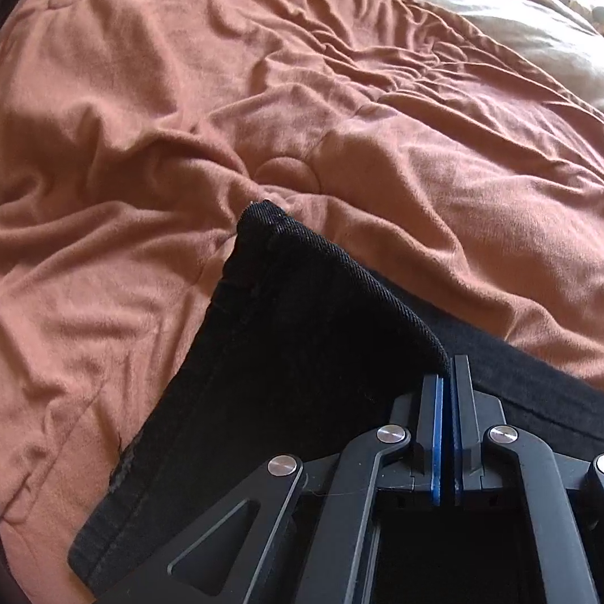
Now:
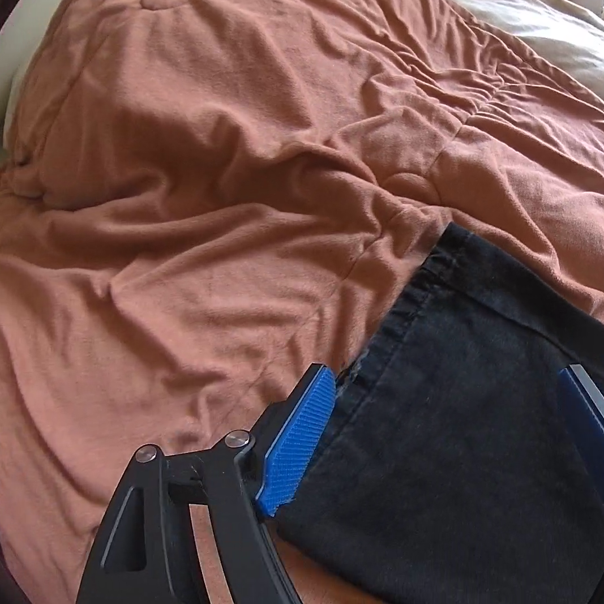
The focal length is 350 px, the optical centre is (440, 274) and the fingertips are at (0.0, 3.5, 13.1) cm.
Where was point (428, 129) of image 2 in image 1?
[318, 106]
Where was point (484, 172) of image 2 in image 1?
[375, 150]
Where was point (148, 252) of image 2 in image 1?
[25, 256]
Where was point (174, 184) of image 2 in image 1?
[49, 184]
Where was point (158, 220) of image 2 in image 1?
[33, 223]
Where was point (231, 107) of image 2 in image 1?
[103, 99]
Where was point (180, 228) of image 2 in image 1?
[48, 231]
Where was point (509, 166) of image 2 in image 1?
[415, 144]
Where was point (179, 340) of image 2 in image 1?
[37, 350]
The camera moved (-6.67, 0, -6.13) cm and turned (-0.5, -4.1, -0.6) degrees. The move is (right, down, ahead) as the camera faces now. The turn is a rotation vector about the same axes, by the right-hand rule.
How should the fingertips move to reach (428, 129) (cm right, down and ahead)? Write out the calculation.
Match in image 1: (318, 106)
Lens distortion: too large to triangulate
Depth ≈ 30.9 cm
Right of the camera ≈ -1.1 cm
Down from the camera ≈ -13.5 cm
Offset = (right, down, depth) − fingertips = (-1.1, -13.5, 30.9) − (0.0, 3.5, 13.1) = (-1.1, -17.0, 17.8) cm
Between the fingers? no
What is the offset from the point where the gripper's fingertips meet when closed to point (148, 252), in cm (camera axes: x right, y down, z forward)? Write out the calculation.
Match in image 1: (25, 256)
Lens distortion: too large to triangulate
Depth ≈ 17.8 cm
Right of the camera ≈ -20.1 cm
Down from the camera ≈ -1.5 cm
Offset = (right, down, depth) − fingertips = (-20.1, -1.5, 17.8) − (0.0, 3.5, 13.1) = (-20.1, -5.0, 4.7) cm
Between the fingers? no
